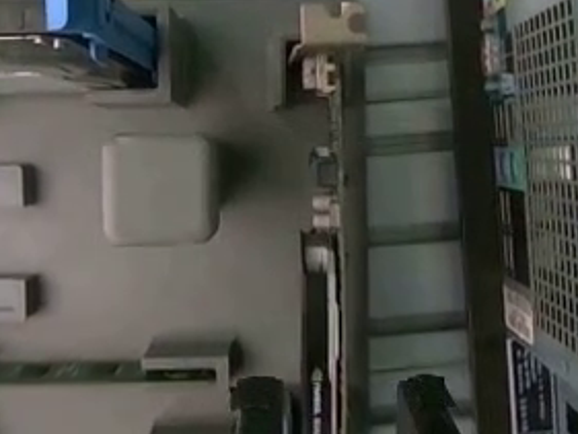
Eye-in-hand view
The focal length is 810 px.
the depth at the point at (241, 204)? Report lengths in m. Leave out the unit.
0.352
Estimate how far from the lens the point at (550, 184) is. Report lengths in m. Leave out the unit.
0.271
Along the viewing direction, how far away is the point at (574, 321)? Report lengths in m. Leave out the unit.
0.259
